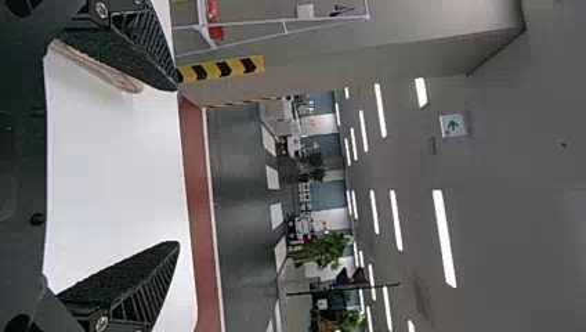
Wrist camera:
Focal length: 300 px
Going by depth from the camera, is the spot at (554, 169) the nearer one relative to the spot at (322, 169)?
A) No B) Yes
B)
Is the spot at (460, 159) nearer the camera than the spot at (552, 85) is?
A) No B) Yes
A)
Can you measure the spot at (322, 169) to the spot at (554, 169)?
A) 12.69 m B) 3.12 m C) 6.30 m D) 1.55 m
C)
